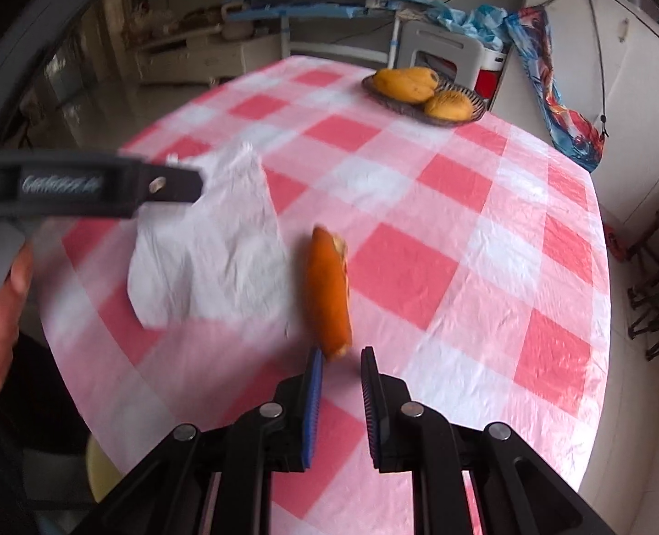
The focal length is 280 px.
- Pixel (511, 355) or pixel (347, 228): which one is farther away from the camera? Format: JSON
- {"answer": "pixel (347, 228)"}
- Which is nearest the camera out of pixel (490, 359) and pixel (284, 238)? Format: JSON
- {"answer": "pixel (490, 359)"}
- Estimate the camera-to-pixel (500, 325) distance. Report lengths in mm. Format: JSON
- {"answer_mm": 137}
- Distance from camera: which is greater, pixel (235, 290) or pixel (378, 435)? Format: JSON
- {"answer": "pixel (235, 290)"}
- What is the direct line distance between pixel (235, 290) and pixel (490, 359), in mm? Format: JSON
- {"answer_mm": 143}
